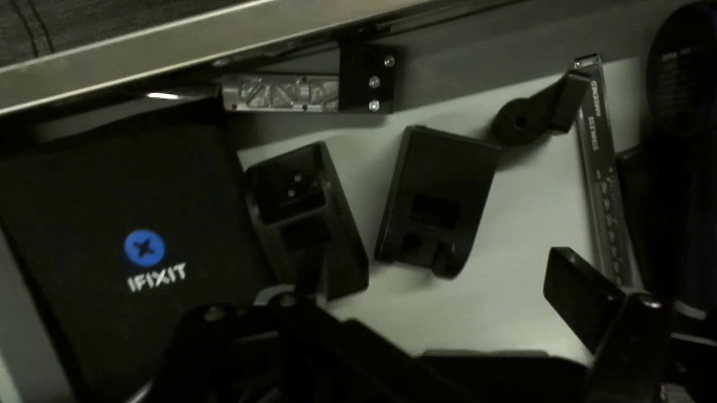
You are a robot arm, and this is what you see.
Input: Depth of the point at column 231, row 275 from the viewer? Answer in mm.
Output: 233 mm
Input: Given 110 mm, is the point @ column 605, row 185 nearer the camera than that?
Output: nope
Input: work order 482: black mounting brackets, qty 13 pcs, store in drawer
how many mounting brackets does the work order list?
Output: 13 pcs
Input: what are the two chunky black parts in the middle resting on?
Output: the pale bottom of the drawer
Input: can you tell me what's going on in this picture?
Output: it's a dim view into a drawer holding a dark case, some black blocky parts and a few metal tools or pieces, with dark gripper parts along the bottom edge.
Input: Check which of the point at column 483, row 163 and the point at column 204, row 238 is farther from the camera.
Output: the point at column 204, row 238
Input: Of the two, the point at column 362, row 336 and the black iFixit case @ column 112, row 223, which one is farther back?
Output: the black iFixit case @ column 112, row 223
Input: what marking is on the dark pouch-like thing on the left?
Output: it has a round blue logo with a dark cross shape in it and the word ifixit in white letters.
